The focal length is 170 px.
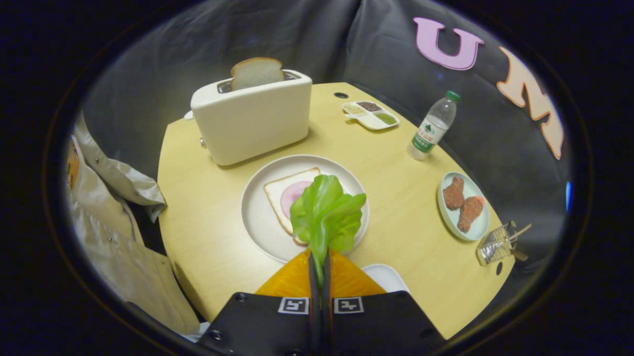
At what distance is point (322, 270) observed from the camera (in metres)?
0.102

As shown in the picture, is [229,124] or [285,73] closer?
[229,124]

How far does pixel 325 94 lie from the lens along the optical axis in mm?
561

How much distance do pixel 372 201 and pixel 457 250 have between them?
0.795 feet

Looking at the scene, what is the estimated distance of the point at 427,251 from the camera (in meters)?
0.245

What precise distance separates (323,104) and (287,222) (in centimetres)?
44.0

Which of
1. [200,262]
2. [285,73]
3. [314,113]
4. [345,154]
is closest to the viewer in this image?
[200,262]

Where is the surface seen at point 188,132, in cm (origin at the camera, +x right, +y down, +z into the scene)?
(-36.8, -15.4, 37.4)

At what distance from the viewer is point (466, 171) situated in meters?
0.450

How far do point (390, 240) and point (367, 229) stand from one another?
49mm

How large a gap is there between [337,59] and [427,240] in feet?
2.920

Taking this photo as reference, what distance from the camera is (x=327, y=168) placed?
12.14 inches

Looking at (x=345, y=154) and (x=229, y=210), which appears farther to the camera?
(x=345, y=154)

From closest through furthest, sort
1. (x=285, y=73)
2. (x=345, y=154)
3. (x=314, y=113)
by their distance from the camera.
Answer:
(x=285, y=73) < (x=345, y=154) < (x=314, y=113)

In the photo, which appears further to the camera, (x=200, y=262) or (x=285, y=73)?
(x=285, y=73)

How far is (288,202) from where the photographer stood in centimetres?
25.3

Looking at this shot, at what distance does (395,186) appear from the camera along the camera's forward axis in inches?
12.99

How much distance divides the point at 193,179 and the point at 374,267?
15.10 inches

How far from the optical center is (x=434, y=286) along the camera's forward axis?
19.6cm

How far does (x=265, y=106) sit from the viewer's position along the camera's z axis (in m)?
0.246

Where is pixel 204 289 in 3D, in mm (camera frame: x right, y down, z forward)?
(-183, 198, 170)

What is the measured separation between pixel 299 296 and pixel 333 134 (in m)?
0.397

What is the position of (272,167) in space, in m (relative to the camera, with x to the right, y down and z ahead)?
(-0.078, -0.021, 0.290)
